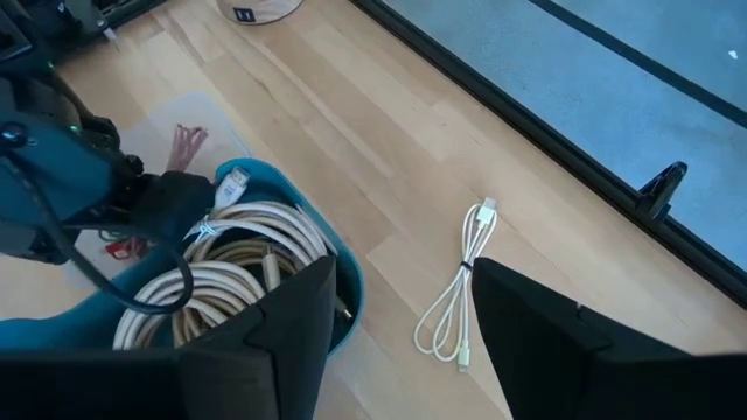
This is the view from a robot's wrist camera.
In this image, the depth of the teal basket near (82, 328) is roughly 0.34 m.
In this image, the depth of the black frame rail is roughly 0.39 m.
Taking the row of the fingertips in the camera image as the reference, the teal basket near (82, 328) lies below it.
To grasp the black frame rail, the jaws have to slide right.
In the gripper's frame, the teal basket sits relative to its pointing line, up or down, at 0.16 m down.
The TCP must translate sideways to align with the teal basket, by 0.27 m left.
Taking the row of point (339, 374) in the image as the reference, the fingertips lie above it.
